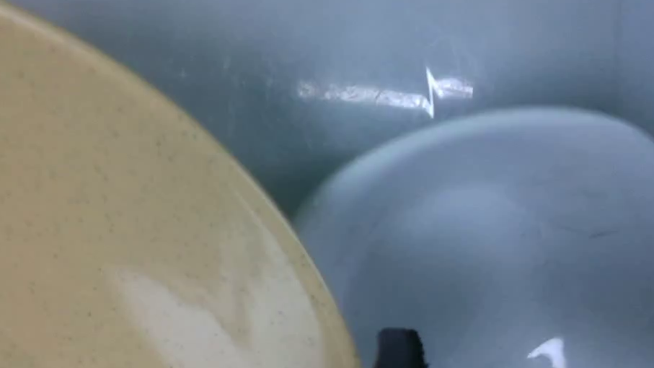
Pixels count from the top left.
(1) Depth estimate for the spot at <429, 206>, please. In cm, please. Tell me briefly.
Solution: The spot at <429, 206> appears at a camera distance of 22.0 cm.
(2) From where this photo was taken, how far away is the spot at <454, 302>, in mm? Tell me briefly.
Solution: The spot at <454, 302> lies at roughly 222 mm from the camera.
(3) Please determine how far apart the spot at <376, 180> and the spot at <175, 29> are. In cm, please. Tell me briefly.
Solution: As the crow flies, the spot at <376, 180> to the spot at <175, 29> is 7.7 cm.
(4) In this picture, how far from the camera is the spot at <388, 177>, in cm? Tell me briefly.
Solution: The distance from the camera to the spot at <388, 177> is 21.2 cm.
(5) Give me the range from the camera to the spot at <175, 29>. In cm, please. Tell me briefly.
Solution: From the lens, the spot at <175, 29> is about 19.7 cm away.
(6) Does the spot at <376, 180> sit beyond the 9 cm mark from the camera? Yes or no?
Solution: Yes
